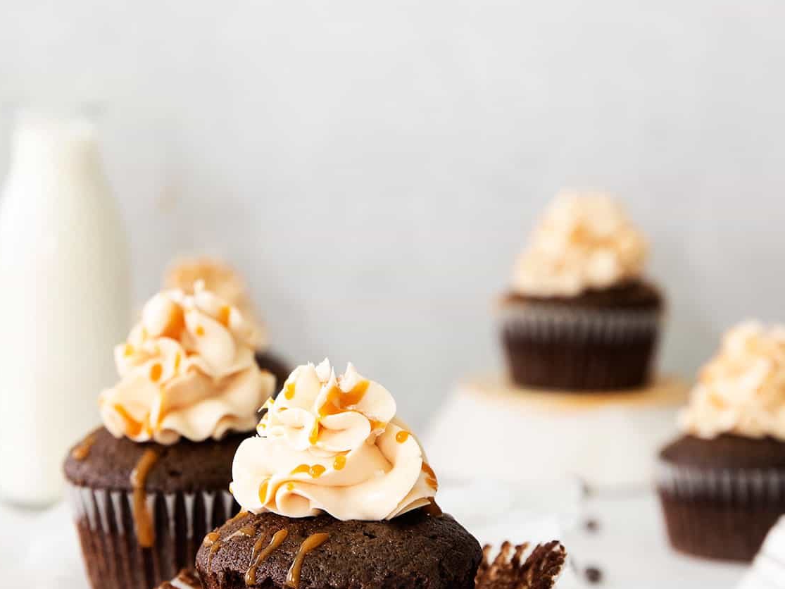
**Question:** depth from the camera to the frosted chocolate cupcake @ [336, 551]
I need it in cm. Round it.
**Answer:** 56 centimetres

